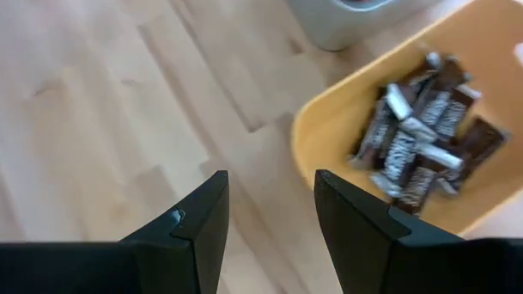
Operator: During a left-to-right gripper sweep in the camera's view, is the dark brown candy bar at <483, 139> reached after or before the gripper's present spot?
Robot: after
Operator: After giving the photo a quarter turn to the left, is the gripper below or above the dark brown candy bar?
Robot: below
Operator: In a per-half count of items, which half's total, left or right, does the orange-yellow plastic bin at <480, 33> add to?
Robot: right
